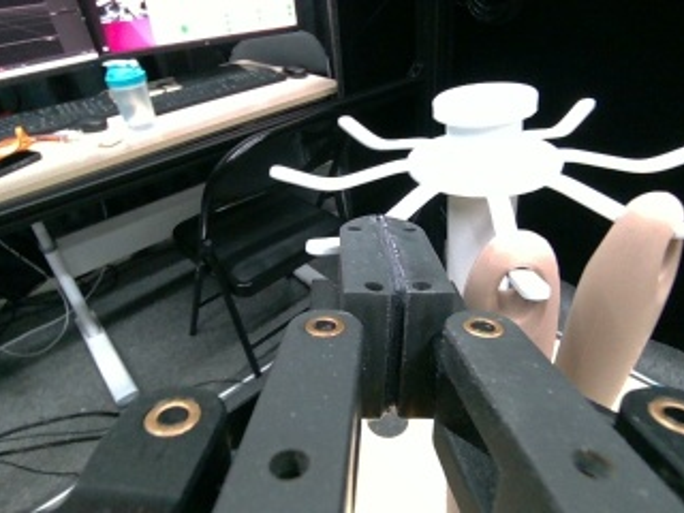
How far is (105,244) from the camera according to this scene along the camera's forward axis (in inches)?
61.06

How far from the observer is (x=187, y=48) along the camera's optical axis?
1435mm

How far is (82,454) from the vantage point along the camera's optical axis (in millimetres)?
1261

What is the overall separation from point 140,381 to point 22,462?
35.2 centimetres

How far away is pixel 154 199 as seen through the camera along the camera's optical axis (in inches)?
65.40

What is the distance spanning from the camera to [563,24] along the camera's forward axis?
1.118 metres

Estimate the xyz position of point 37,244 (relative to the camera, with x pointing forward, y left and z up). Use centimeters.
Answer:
(166.3, 109.2, 4.2)

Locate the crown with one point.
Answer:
(490, 161)

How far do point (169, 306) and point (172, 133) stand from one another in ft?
2.683

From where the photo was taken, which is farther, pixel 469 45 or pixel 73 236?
pixel 73 236

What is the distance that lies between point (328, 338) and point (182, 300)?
1825 mm

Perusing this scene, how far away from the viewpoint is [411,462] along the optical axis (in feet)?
1.628

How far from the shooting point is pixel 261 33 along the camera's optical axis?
1560 millimetres

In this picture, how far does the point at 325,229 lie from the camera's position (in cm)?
130.7

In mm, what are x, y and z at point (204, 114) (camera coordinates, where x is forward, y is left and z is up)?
(1254, 372, 384)

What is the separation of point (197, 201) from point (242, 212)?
0.387 metres

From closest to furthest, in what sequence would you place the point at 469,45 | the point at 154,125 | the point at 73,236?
the point at 154,125, the point at 469,45, the point at 73,236

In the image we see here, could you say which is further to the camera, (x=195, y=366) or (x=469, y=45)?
(x=195, y=366)
